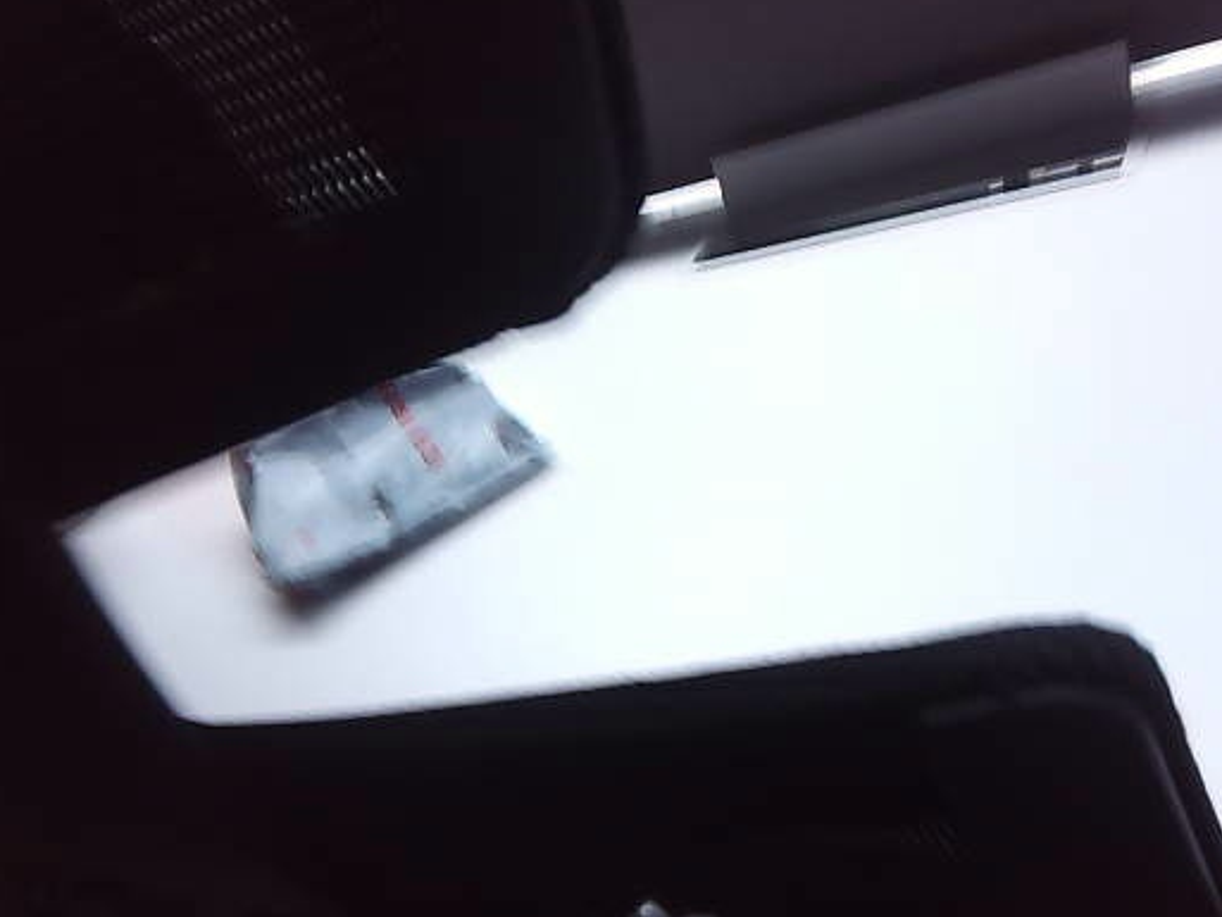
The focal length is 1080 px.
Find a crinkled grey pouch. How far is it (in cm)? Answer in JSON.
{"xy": [401, 460], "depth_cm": 85.1}
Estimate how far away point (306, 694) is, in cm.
70.7
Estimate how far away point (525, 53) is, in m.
0.167
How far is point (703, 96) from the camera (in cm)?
103.9
